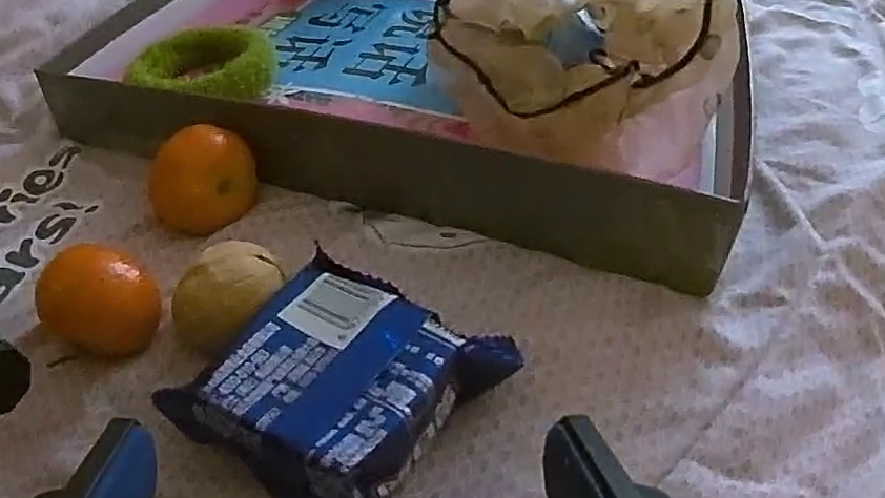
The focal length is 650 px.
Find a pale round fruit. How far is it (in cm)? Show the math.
Pixel: (225, 293)
Edge pixels: (178, 340), (260, 247)
Apparent size = sqrt((260 - 178)^2 + (340 - 247)^2) = 124 px
True size ≈ 3.5 cm
Depth = focal length * true size / apparent size = 650 * 3.5 / 124 = 18.3 cm
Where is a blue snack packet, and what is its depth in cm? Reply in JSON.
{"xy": [344, 405], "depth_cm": 13.9}
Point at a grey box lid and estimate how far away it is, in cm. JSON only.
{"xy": [413, 174], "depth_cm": 21.0}
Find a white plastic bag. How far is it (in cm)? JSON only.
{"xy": [571, 37], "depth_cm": 20.9}
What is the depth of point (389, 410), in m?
0.137
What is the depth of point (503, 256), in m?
0.201
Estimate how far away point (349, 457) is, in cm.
12.9
